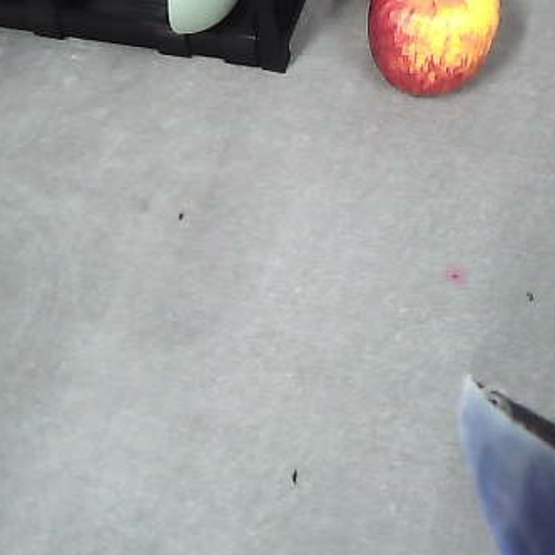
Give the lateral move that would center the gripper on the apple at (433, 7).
right: 113 millimetres
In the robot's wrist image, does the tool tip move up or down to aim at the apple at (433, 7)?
up
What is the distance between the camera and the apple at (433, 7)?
396 millimetres
